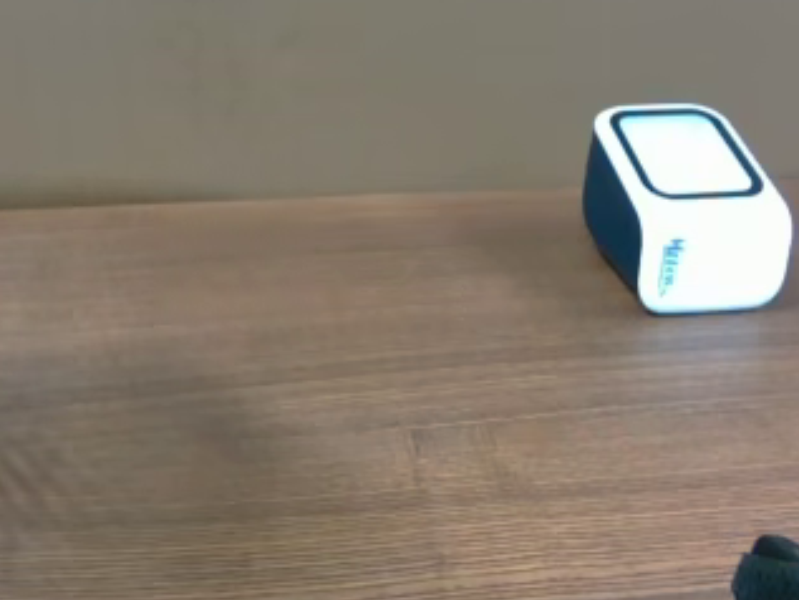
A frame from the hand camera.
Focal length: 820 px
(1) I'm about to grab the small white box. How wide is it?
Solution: 120 mm
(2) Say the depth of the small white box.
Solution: 450 mm
